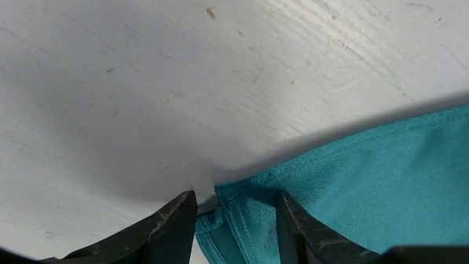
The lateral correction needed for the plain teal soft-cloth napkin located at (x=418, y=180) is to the right.
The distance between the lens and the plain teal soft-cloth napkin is 0.159 meters.
